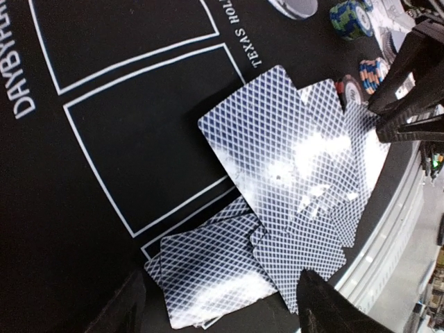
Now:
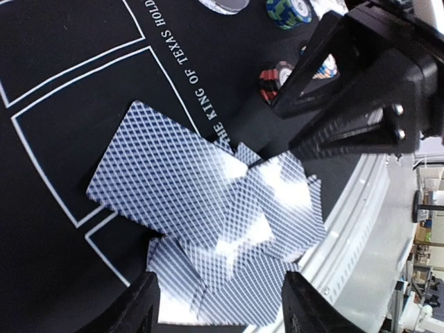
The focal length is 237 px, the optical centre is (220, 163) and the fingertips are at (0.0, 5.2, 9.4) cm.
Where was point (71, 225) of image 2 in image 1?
[127, 235]
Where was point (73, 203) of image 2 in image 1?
[131, 212]
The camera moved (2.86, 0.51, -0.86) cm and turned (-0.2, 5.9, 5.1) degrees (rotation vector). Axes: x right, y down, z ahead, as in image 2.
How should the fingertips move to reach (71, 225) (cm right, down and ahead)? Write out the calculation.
Match in image 1: (127, 235)
Lens distortion: too large to triangulate
Estimated depth ≈ 10.8 cm
Right of the camera ≈ -8.1 cm
Down from the camera ≈ 3.4 cm
From the fingertips = (right, down, depth) − fingertips = (-8.1, 3.4, 10.8) − (0.0, 5.2, 9.4) = (-8.1, -1.8, 1.4) cm
Between the fingers? no
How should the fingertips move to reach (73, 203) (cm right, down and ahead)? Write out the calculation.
Match in image 1: (131, 212)
Lens distortion: too large to triangulate
Estimated depth ≈ 10.9 cm
Right of the camera ≈ -7.9 cm
Down from the camera ≈ 2.1 cm
From the fingertips = (right, down, depth) − fingertips = (-7.9, 2.1, 10.9) − (0.0, 5.2, 9.4) = (-7.9, -3.1, 1.5) cm
Between the fingers? no
